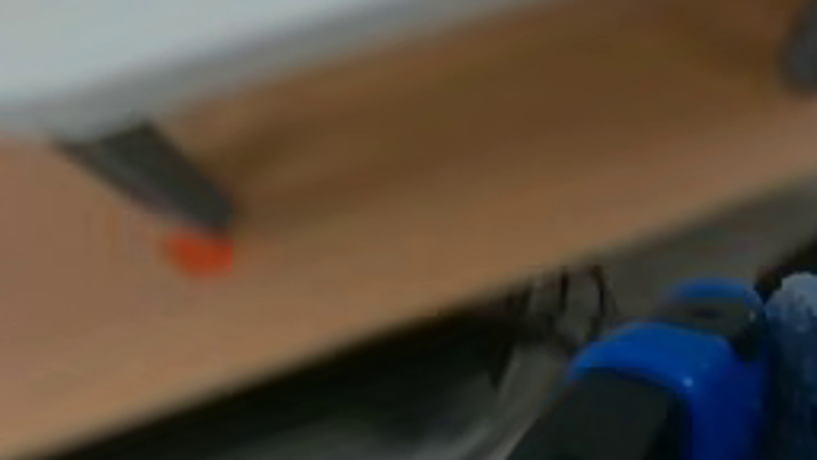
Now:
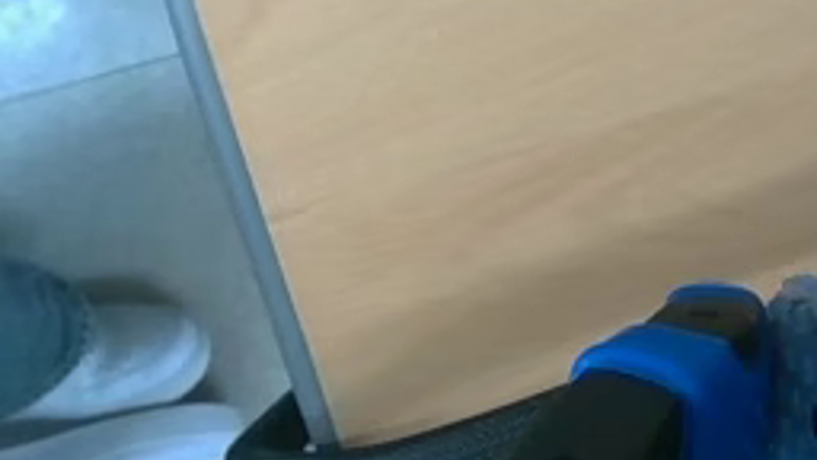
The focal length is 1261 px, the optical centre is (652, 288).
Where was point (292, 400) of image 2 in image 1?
out of view
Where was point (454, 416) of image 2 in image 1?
out of view
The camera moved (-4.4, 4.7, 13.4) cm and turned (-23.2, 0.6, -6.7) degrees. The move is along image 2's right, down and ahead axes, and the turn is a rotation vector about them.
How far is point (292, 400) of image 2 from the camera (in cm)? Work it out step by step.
Same point in image 1: out of view, so can't triangulate
Estimated depth ≈ 37.0 cm
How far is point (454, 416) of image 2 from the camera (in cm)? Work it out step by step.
Same point in image 1: out of view, so can't triangulate
Estimated depth ≈ 33.9 cm
